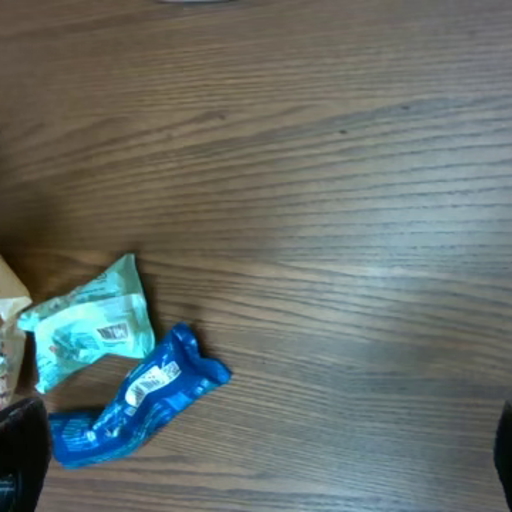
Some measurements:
If each half of the frame held a separate inventory, which half's inventory, right or left, would be missing the teal packet seen at (90,324)? Answer: right
If a banner gradually covered the image from the bottom up, which of the blue wrapper seen at (96,438) or the teal packet seen at (90,324) would be hidden first? Answer: the blue wrapper
